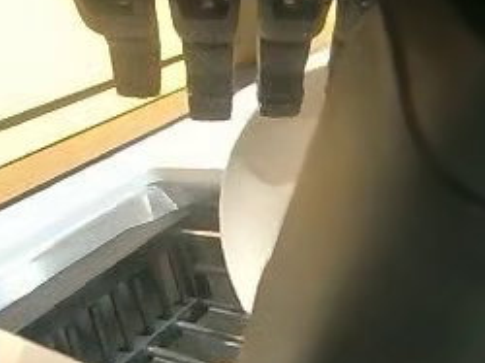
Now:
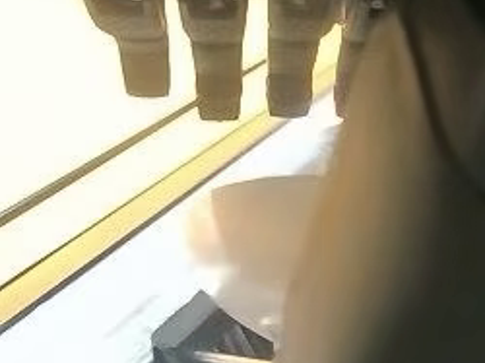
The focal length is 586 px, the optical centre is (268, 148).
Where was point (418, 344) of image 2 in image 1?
on the gripper
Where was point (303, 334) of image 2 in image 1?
on the gripper
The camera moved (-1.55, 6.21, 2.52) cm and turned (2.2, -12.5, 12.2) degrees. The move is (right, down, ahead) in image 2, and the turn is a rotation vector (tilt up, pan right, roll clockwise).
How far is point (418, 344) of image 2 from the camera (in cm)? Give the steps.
In image 1: it moves with the camera, so can't triangulate
Estimated depth ≈ 6.3 cm
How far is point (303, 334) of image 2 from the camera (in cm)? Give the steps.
In image 1: it moves with the camera, so can't triangulate
Estimated depth ≈ 7.5 cm
